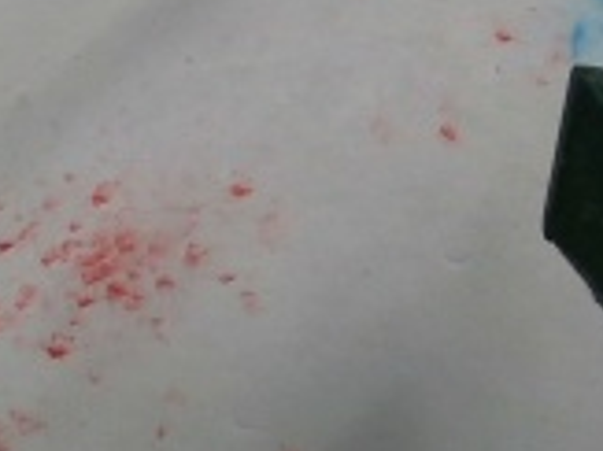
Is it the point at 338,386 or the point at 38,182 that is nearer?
the point at 338,386

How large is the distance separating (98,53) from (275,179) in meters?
0.064

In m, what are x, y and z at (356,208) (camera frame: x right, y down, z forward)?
(0.011, -0.004, 0.168)

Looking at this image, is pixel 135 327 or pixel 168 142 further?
pixel 168 142

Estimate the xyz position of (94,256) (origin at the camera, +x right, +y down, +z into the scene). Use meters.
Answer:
(-0.045, 0.007, 0.172)

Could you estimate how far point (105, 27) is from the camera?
0.676ft

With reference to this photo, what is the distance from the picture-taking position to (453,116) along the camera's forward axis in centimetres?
17.6

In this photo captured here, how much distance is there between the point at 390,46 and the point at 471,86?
22mm

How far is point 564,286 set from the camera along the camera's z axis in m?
0.155

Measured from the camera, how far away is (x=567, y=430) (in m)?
0.142

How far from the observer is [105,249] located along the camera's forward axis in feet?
0.566

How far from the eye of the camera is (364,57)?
0.187 metres

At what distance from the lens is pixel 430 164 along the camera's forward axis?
17.1cm

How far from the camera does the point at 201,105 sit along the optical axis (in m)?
0.188

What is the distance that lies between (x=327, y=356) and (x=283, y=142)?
5.1cm

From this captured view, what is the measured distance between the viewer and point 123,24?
206 mm

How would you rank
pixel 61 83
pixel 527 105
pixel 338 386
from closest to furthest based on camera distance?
pixel 338 386 < pixel 527 105 < pixel 61 83

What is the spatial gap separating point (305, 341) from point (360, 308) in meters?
0.012

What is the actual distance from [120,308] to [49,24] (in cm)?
9.1

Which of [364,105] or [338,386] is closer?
[338,386]

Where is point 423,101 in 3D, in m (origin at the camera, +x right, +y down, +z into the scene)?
(0.027, -0.028, 0.179)

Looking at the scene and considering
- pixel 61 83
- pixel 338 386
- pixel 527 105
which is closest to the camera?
pixel 338 386

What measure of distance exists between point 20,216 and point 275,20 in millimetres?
78
